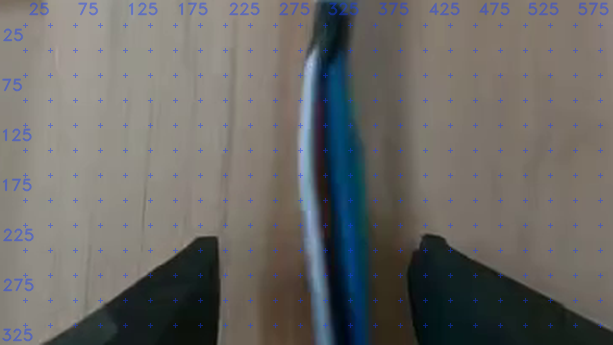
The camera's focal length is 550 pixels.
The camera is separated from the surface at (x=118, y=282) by 111 millimetres.
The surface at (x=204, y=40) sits 120 millimetres from the camera.
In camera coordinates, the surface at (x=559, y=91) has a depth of 113 millimetres.
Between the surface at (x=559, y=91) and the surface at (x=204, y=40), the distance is 74 millimetres.
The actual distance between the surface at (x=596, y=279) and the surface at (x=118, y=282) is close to 92 millimetres.
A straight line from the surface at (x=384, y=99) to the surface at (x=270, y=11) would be 32 millimetres long.
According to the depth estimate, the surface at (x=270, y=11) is 120 millimetres from the camera.
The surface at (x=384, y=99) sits 115 millimetres from the camera.
